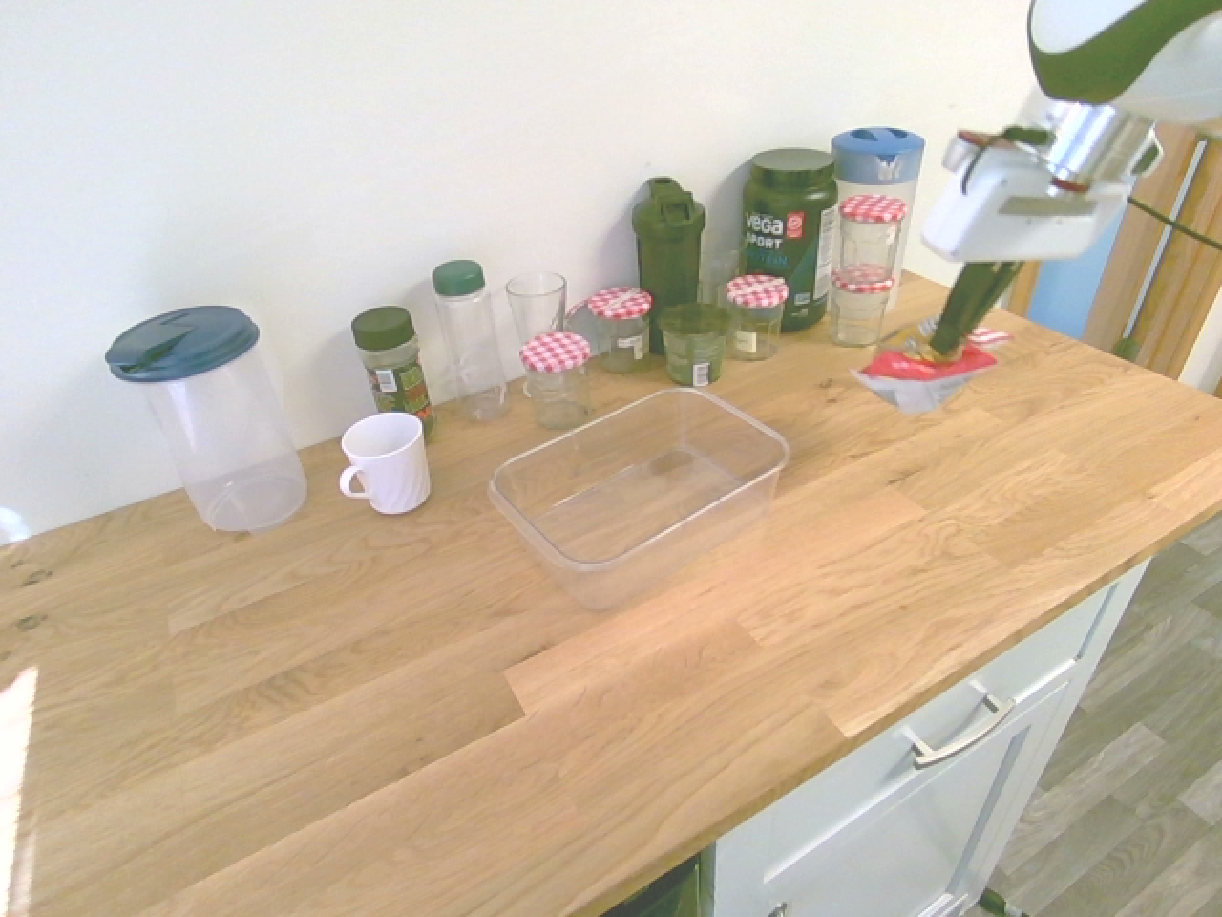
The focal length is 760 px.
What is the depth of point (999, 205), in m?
0.556
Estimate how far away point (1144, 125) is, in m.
0.528
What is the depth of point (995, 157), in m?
0.531
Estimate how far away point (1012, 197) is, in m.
0.558
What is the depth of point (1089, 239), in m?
0.646
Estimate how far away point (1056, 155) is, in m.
0.542
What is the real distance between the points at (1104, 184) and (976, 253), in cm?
11.5
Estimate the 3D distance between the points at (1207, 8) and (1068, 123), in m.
0.169
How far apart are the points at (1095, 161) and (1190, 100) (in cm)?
10.7
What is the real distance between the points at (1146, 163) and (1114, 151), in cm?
7.7
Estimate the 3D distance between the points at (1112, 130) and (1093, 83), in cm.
13.0
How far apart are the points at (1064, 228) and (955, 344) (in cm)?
12.0
